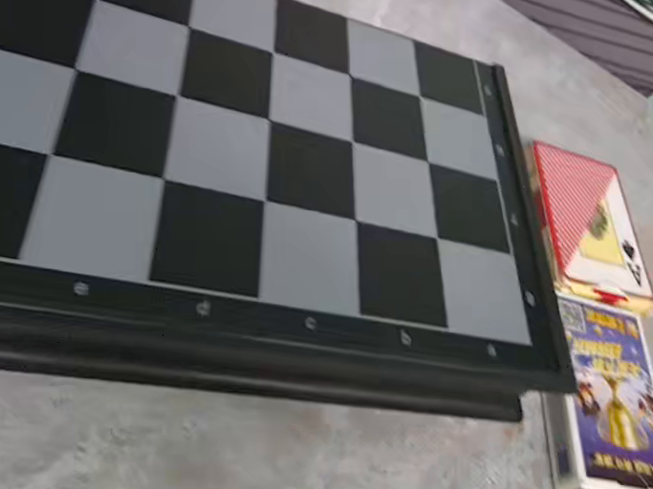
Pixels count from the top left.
Question: Farther one, the point at (122, 392) or the point at (479, 154)?
Answer: point at (479, 154)

Question: Does the point at (580, 87) lie farther from the camera than the point at (77, 25)?
Answer: Yes

Question: From the viewpoint of this shot, is the point at (608, 342) under 0.4 m away?
Answer: Yes

Question: So which is further, the point at (32, 449) or the point at (528, 22)?
Answer: point at (528, 22)

Question: I need the actual distance from the point at (32, 449) to the point at (528, 22), not the on-screen one. In meters, please. Leave out the unit.
Answer: 0.423

Question: how far between the point at (608, 342) and the point at (77, 25)
In meters, please. Leave out the unit.
Answer: 0.287

